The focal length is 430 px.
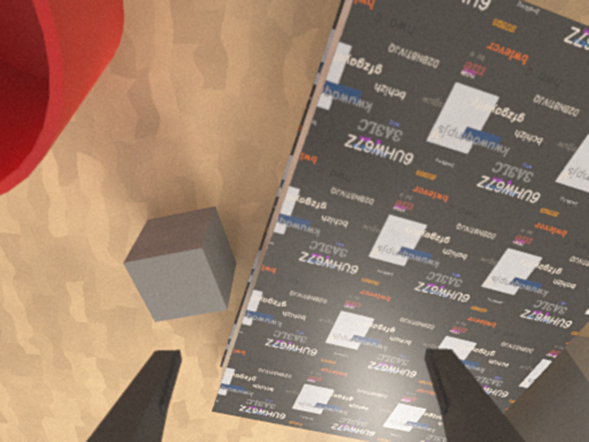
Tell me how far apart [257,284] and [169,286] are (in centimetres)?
3.8

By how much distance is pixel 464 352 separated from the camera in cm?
21.3

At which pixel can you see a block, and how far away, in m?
(557, 399), 0.239 m

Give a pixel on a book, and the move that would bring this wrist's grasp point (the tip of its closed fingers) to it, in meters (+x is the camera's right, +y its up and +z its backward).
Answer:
[420, 220], offset (0.048, 0.041, -0.041)

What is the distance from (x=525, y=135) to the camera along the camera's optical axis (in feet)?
0.504

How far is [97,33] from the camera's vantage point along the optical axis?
0.404 ft

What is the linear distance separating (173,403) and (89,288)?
10.4cm

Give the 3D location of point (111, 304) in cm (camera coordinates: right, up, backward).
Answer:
(-10.3, -4.7, -23.8)

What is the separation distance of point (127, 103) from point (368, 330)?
0.150 metres

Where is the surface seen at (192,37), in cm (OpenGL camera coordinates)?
(-4.0, 7.2, -16.6)

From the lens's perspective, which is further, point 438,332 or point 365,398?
point 365,398

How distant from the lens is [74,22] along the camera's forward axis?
4.03 inches

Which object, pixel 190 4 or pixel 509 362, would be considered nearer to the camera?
pixel 190 4

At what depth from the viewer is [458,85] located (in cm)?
14.4

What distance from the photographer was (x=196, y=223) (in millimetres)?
195

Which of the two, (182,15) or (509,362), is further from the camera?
(509,362)

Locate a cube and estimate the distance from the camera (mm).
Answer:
[183, 265], 180 mm

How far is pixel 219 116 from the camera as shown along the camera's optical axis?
0.183 metres

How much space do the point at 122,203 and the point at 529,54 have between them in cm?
17.8

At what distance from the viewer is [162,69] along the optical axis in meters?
0.172
